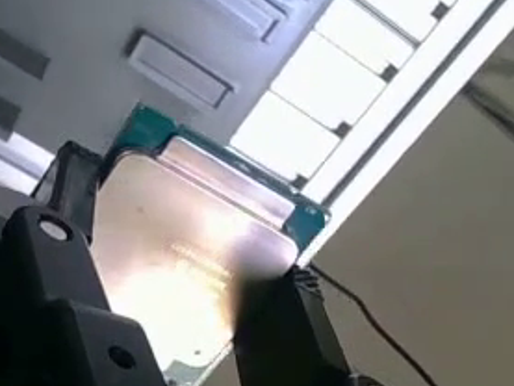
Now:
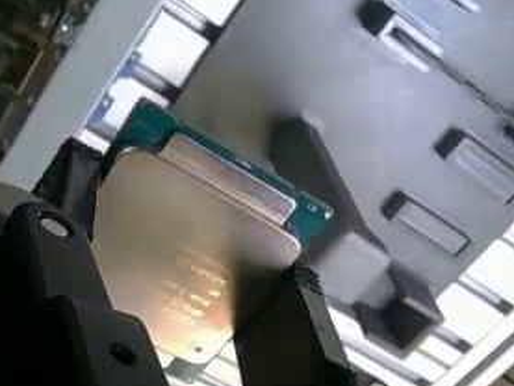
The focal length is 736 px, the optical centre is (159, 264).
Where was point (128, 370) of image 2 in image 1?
on the gripper
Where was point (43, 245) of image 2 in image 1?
on the gripper
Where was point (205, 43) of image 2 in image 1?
out of view
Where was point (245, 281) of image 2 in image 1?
moved
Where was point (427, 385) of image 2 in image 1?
hidden
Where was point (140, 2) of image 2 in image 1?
out of view
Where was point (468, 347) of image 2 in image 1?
hidden
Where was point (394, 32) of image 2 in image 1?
out of view
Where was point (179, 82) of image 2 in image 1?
out of view
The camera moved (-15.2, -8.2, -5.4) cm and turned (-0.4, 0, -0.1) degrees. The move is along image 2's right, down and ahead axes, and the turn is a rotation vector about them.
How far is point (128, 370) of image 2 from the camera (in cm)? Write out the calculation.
Match in image 1: it moves with the camera, so can't triangulate
Depth ≈ 8.4 cm
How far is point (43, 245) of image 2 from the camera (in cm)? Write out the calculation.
Match in image 1: it moves with the camera, so can't triangulate
Depth ≈ 10.2 cm
